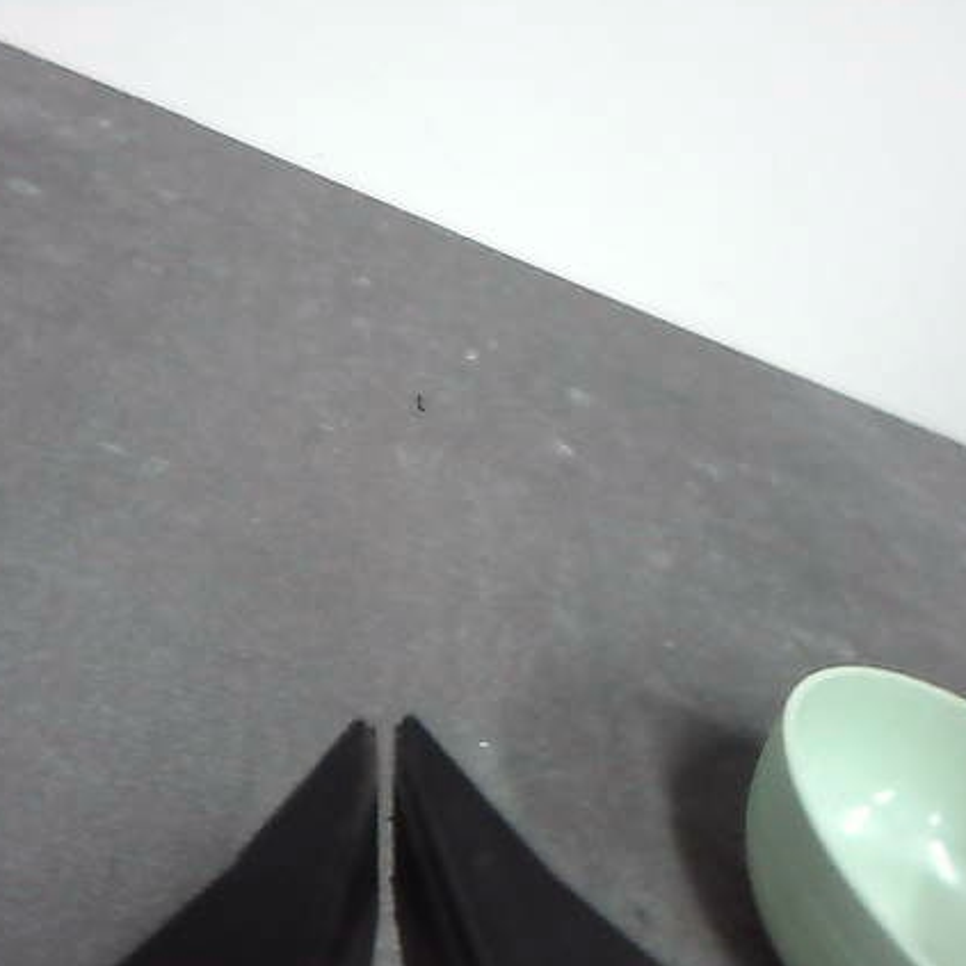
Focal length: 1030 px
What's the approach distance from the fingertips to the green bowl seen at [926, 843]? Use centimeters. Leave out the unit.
16.6
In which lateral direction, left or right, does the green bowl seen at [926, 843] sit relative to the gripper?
right
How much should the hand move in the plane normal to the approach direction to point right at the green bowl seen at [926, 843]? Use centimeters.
16.9 right, then 14.6 down
